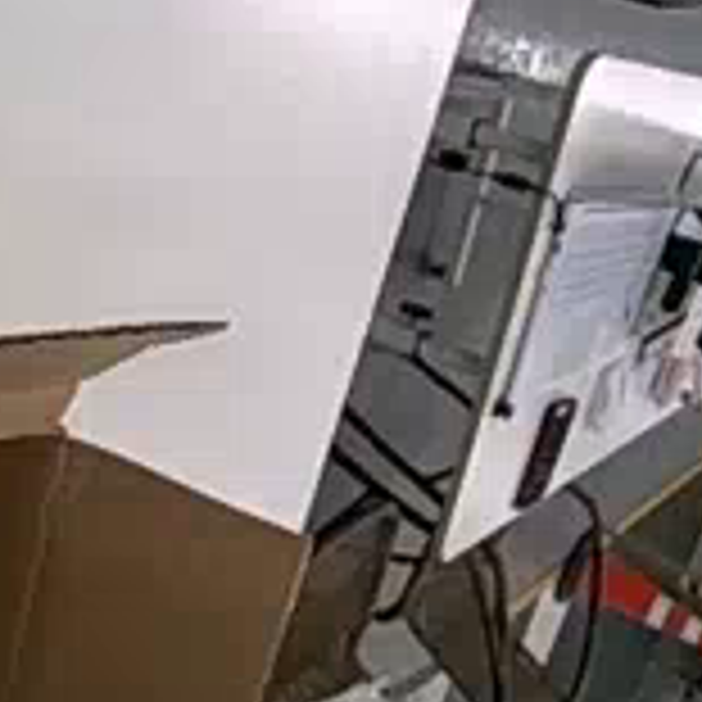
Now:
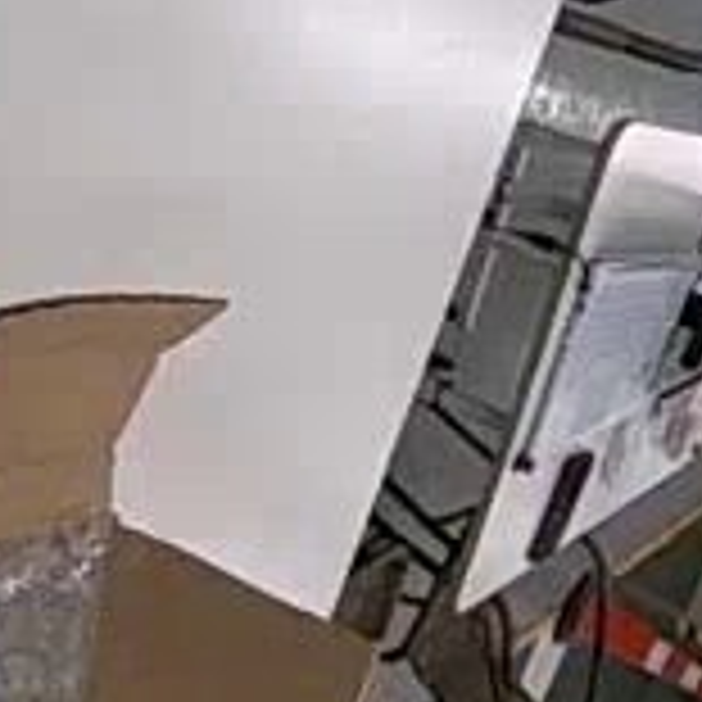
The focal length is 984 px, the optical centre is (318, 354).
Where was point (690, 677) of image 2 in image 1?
[691, 630]
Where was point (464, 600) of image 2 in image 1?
[448, 548]
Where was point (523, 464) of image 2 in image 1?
[502, 410]
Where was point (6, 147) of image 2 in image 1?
out of view
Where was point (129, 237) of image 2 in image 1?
[37, 143]
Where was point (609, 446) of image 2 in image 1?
[593, 392]
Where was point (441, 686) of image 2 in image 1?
[438, 643]
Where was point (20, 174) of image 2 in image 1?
out of view
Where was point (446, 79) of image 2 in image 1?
out of view
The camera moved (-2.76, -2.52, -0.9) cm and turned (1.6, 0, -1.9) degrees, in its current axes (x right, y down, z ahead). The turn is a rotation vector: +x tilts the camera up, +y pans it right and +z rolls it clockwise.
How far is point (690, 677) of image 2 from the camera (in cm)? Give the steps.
Match in image 1: (691, 630)
Lens distortion: small
Corrected for the turn = (691, 630) rotated by (-1.6, 0, 1.9) degrees = (684, 672)
Disparity in x = 684 − 690 = -6 px, too small to triangulate
Depth ≈ 457.4 cm
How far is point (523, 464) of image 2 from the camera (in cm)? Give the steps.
Match in image 1: (502, 410)
Lens distortion: small
Corrected for the turn = (502, 410) rotated by (-1.6, 0, 1.9) degrees = (500, 444)
Disparity in x = 500 − 523 = -23 px
Pixels from centre = 500 − 318 = 182 px
Depth = (focal length × move right − pixels from centre × move ahead) ÷ disparity = (984 × (-2.76) − 182 × (-0.9)) ÷ (-23) = (-2715.84 − (-163.8)) ÷ (-23) = -2552.04 ÷ (-23) = 111.0 cm
